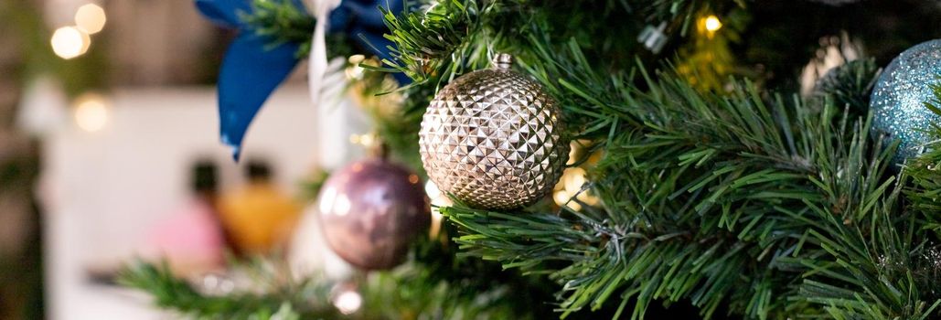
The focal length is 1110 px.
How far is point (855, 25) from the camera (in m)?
0.75
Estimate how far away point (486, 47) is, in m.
0.61
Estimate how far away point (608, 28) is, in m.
0.66
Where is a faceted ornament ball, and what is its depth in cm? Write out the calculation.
Pixel: (494, 139)
Endpoints: (433, 100), (558, 179)
Size in the image = √((558 - 433)² + (179 - 100)²) = 148 px
Real size ≈ 7.0 cm
Depth = focal length · real size / size in the image = 1110 · 7.0 / 148 = 52.5 cm
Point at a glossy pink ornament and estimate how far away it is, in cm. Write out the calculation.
Pixel: (372, 213)
Endpoints: (328, 244), (419, 180)
Size in the image = √((419 - 328)² + (244 - 180)²) = 111 px
Real size ≈ 6.8 cm
Depth = focal length · real size / size in the image = 1110 · 6.8 / 111 = 68.0 cm
